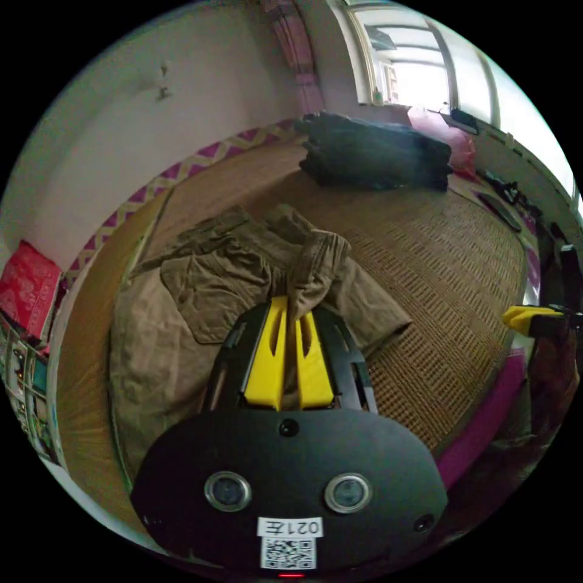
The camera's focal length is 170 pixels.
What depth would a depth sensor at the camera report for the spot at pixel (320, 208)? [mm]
483

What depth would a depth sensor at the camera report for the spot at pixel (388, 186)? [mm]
486

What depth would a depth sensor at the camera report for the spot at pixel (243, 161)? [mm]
1167

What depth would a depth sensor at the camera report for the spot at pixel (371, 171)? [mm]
465

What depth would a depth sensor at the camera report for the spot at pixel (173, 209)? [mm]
866

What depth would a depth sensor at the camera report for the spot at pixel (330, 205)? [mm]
483

